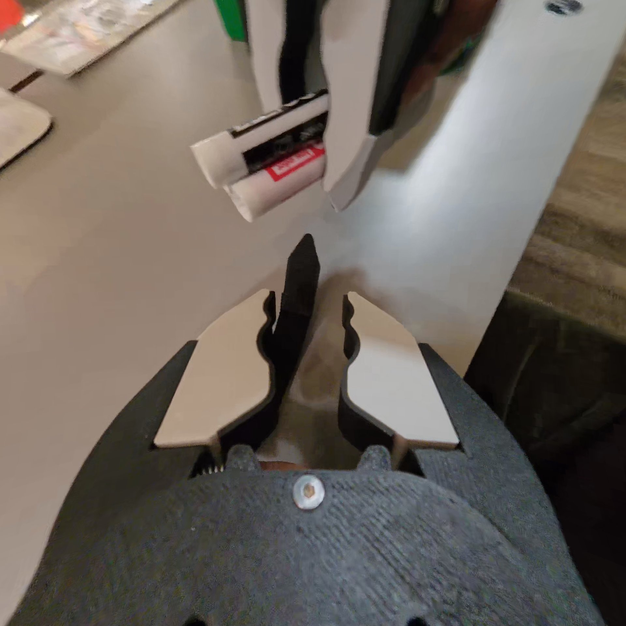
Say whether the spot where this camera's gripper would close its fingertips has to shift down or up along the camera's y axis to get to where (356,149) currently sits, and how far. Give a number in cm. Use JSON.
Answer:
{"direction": "up", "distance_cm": 6.0}

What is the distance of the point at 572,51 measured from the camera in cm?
25.4

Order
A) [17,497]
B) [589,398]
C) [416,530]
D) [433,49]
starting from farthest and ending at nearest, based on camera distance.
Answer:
1. [589,398]
2. [17,497]
3. [433,49]
4. [416,530]

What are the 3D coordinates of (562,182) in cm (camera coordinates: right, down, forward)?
(99.6, -52.1, 104.8)

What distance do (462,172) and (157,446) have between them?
26.4 centimetres

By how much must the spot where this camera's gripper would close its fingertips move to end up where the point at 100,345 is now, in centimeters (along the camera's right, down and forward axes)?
(-15.0, 3.2, 4.4)

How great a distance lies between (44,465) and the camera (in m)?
0.161

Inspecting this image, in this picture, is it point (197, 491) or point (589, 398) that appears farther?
point (589, 398)

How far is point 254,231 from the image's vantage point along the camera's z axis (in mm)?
213

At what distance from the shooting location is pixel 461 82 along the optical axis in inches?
10.03

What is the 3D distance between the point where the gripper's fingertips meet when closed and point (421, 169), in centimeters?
16.3

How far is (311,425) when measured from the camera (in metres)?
0.156

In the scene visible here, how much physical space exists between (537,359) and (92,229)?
395 millimetres

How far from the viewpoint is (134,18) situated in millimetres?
368

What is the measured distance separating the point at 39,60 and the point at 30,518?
538 millimetres

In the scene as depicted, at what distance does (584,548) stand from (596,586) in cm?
1.4

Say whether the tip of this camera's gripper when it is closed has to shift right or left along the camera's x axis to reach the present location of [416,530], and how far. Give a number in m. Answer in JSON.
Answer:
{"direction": "right", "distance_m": 0.019}

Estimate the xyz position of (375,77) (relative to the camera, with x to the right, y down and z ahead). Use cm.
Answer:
(2.1, -7.9, 8.8)

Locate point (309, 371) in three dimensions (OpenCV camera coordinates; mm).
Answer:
(-2, 37, 168)

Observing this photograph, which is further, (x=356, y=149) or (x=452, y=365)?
(x=452, y=365)

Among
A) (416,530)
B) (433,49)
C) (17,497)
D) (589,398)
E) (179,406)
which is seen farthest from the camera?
(589,398)

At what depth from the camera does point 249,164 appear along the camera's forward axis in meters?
0.114

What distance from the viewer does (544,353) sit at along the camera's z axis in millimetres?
216

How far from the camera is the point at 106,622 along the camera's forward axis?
0.120ft

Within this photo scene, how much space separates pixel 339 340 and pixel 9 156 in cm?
39.4
